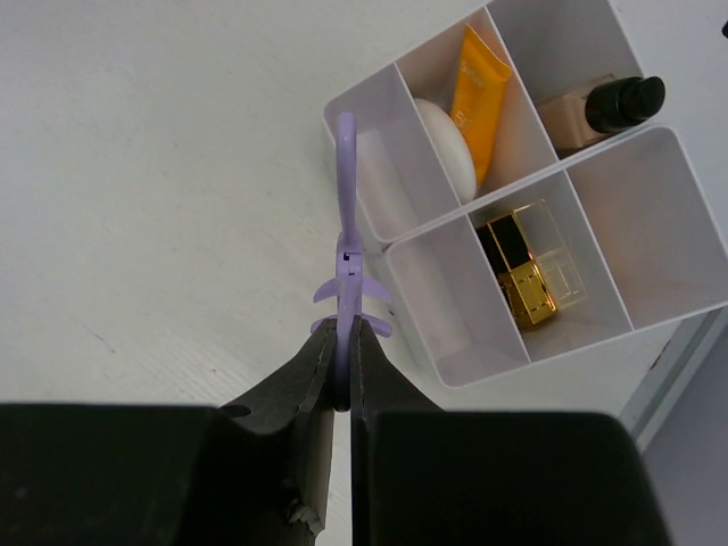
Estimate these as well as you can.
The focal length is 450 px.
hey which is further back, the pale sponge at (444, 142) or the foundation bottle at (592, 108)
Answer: pale sponge
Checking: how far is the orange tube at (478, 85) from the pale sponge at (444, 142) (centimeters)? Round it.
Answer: 4
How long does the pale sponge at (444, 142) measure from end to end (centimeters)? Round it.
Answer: 6
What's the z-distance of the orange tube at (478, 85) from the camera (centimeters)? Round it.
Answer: 24
